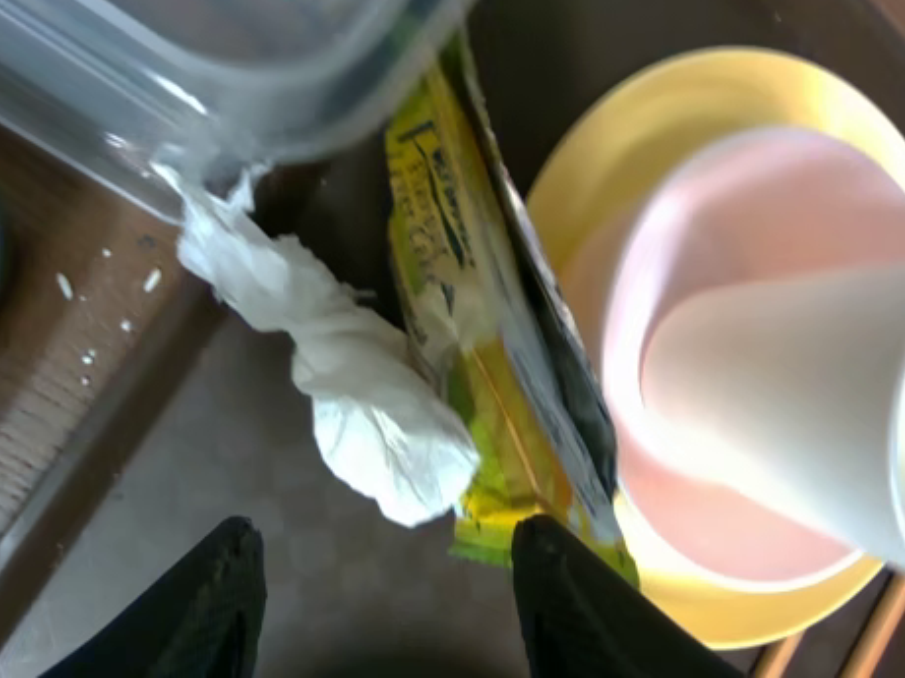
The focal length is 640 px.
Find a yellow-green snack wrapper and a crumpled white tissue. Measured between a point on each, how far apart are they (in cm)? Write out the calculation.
Yellow-green snack wrapper: pixel (467, 364), depth ≈ 15.3 cm
Crumpled white tissue: pixel (362, 419), depth ≈ 15.2 cm
Gap across the image ≈ 2.8 cm
Depth gap = 15.3 - 15.2 = 0.1 cm
Distance = sqrt(gap across the image^2 + depth gap^2) = sqrt(2.8^2 + 0.1^2) = 2.8 cm
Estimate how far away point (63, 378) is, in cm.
15.9
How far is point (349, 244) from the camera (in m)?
0.18
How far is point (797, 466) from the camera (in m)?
0.14
